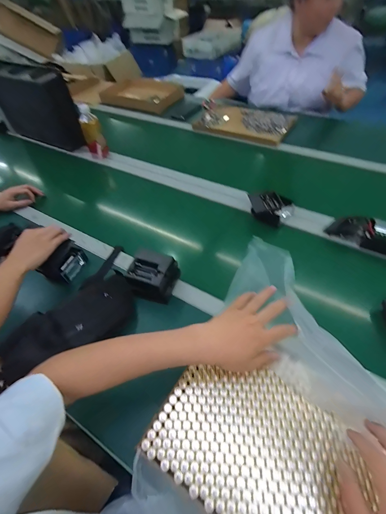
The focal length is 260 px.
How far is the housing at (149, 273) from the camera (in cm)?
57.6
